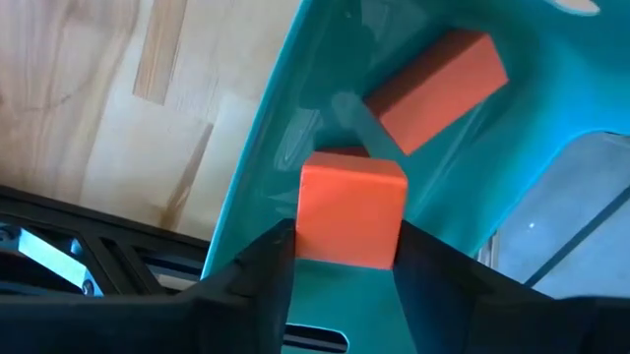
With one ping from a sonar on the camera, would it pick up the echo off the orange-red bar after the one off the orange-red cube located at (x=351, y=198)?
yes
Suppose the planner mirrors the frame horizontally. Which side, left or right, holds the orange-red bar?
left
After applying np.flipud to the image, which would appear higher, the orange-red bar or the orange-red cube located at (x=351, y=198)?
the orange-red cube
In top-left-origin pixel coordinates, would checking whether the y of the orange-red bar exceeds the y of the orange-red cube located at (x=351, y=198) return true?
no
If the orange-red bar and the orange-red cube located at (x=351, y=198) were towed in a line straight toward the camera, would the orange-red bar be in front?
no
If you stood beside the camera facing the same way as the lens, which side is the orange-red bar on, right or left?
right
